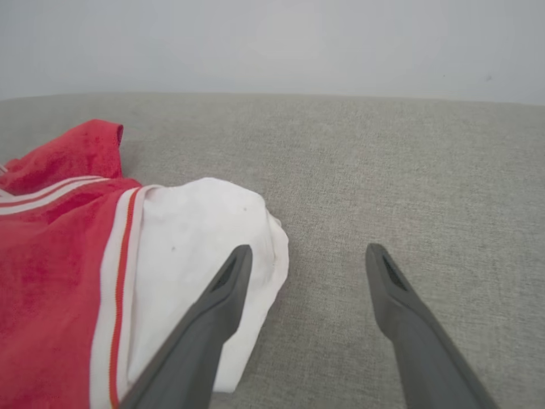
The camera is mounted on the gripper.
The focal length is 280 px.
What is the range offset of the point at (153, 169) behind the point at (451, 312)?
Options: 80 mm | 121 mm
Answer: 121 mm
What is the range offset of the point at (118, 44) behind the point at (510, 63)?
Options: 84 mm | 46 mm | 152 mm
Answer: 152 mm
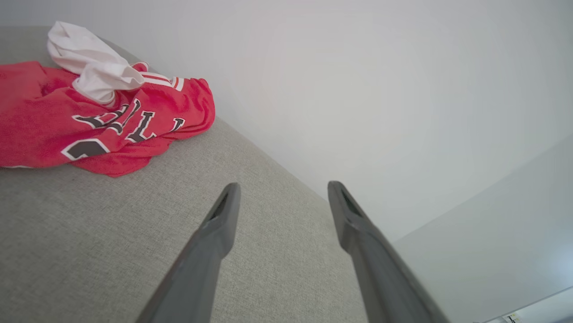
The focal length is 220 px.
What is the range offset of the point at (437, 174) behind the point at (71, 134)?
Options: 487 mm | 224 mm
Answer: 487 mm
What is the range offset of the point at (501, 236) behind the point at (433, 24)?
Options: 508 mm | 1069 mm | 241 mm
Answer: 241 mm
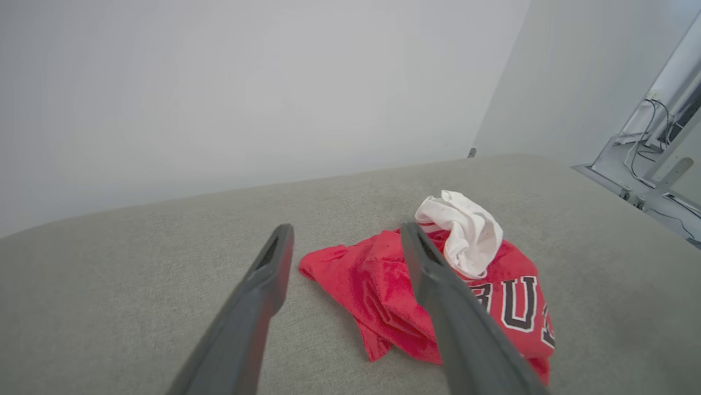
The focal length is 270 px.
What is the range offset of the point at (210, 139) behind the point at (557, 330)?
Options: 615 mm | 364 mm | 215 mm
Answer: 215 mm
